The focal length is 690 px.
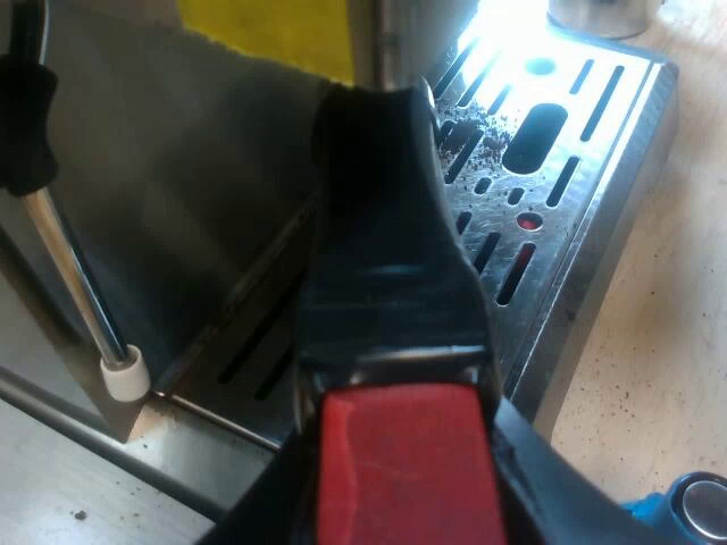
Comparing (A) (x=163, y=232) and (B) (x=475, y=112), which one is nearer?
(A) (x=163, y=232)

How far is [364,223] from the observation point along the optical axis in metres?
0.107

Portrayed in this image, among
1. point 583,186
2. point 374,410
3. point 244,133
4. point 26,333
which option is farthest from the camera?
point 583,186

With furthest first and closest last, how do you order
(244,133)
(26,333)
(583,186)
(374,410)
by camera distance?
(583,186) > (244,133) > (26,333) > (374,410)

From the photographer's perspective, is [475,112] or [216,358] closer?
[216,358]

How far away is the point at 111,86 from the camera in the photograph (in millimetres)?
187

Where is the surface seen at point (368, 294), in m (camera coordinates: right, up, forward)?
(-0.001, -0.001, 0.098)

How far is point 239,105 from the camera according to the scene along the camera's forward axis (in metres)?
0.246

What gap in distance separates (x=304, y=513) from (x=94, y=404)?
0.172m

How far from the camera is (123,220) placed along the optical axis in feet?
0.691

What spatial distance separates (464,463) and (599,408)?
0.246 m

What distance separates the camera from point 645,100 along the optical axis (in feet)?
1.165

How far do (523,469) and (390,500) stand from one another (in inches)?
0.75

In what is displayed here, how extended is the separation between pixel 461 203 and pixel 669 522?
159 mm

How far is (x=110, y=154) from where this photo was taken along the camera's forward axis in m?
0.197

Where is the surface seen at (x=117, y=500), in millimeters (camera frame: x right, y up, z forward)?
(-86, -71, 235)

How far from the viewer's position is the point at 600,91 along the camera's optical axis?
14.31 inches

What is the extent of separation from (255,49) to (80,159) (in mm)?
123

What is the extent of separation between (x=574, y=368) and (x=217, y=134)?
0.171m

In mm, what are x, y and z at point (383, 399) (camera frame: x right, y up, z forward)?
(1, -14, 88)

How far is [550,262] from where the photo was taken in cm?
29.1

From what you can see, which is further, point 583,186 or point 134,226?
point 583,186

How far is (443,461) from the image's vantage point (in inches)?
3.27
